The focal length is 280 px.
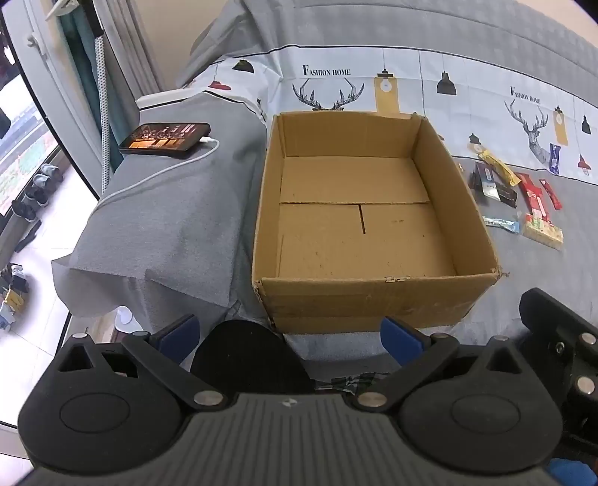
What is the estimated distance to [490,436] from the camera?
3.8cm

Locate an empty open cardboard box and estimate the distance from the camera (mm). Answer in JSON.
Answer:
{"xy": [378, 300], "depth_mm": 282}

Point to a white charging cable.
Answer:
(163,171)

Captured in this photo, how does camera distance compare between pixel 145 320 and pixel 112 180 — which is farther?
pixel 112 180

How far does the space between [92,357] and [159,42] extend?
113.5cm

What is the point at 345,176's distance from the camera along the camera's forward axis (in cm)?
49.6

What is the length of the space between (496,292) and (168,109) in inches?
26.13

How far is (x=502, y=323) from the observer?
0.323m

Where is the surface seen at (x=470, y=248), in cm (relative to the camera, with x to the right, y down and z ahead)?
(23.4, -0.1, 31.1)

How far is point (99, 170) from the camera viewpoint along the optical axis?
0.909m

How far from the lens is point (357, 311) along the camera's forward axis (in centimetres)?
30.8

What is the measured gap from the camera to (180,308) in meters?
0.317

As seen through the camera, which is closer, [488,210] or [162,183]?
[162,183]

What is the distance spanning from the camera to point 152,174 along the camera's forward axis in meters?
0.342

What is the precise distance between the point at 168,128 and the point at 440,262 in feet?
1.561

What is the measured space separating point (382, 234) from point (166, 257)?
309 mm

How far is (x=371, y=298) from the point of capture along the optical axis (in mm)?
278

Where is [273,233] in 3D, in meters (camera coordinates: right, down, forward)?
(-0.026, -0.023, 0.383)

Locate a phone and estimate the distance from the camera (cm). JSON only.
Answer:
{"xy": [163, 138], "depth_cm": 37.6}

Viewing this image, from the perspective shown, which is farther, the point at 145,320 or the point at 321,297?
the point at 145,320
